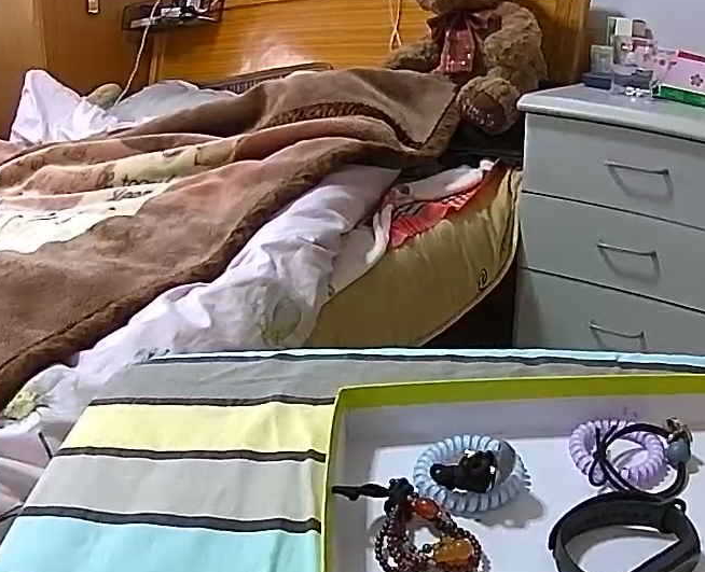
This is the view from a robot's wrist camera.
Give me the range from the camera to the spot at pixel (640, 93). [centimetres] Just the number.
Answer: 110.2
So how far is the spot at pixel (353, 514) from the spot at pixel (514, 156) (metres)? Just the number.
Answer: 0.983
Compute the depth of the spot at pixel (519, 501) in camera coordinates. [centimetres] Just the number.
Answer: 29.0
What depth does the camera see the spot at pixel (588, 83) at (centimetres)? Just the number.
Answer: 122.2
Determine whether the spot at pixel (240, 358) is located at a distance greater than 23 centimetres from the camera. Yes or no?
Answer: yes
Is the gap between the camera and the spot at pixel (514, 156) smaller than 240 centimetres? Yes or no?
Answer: yes
